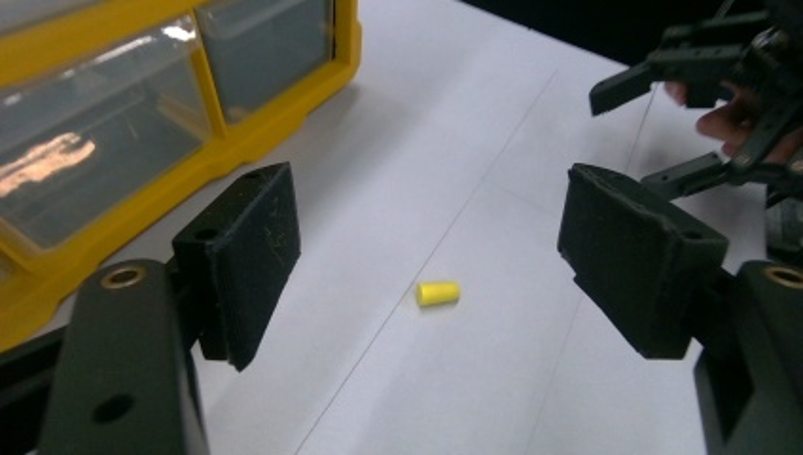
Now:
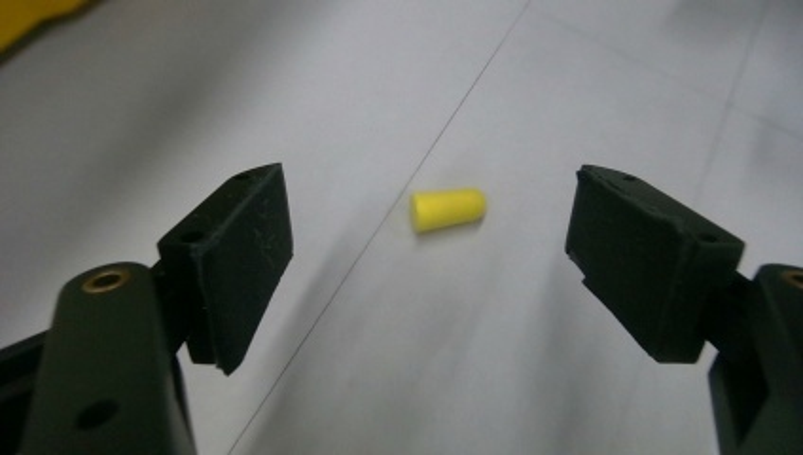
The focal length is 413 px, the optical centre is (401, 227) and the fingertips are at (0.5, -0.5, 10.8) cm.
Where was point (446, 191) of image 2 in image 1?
[438, 282]
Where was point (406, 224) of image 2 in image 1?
[414, 302]
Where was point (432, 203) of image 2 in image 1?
[430, 288]
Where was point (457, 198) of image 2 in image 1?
[444, 286]
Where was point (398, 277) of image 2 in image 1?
[409, 332]
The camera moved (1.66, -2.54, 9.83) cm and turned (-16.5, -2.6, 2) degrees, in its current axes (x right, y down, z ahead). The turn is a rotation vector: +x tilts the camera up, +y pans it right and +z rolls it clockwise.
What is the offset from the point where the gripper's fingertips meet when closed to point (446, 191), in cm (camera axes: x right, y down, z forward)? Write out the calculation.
Match in image 1: (438, 282)
Lens distortion: small
With the camera's turn undone = (438, 282) rotated by (16.5, 2.6, -2) degrees = (457, 161)
Disparity in y = 161 - 191 = -30 px
Pixels from centre = 161 - 227 = -66 px
Depth = (focal length * move down - pixels from centre * move ahead) / disparity = (413 * (-2.54) - (-66) * 9.83) / (-30) = (-1049.02 - (-648.78)) / (-30) = -400.24 / (-30) = 13.3 cm
Right of the camera = (x - centre x) * depth / focal length = (446 - 401) * 13.3 / 413 = 1.4 cm
Down from the camera = (y - centre y) * depth / focal length = (191 - 227) * 13.3 / 413 = -1.2 cm
From the fingertips = (right, down, depth) - fingertips = (1.4, -1.2, 13.3) - (0.5, -0.5, 10.8) = (0.9, -0.7, 2.5) cm
Is that point where the fingertips would close? no
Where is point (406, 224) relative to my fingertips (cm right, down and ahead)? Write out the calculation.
Match in image 1: (414, 302)
Lens distortion: small
With the camera's turn undone = (414, 302) rotated by (16.5, 2.6, -2) degrees = (433, 181)
Disparity in y = 181 - 224 = -43 px
Pixels from centre = 181 - 227 = -46 px
Depth = (focal length * move down - pixels from centre * move ahead) / disparity = (413 * (-2.54) - (-46) * 9.83) / (-43) = (-1049.02 - (-452.18)) / (-43) = -596.84 / (-43) = 13.9 cm
Right of the camera = (x - centre x) * depth / focal length = (406 - 401) * 13.9 / 413 = 0.2 cm
Down from the camera = (y - centre y) * depth / focal length = (224 - 227) * 13.9 / 413 = -0.1 cm
From the fingertips = (right, down, depth) - fingertips = (0.2, -0.1, 13.9) - (0.5, -0.5, 10.8) = (-0.3, 0.4, 3.1) cm
Is that point where the fingertips would close? no
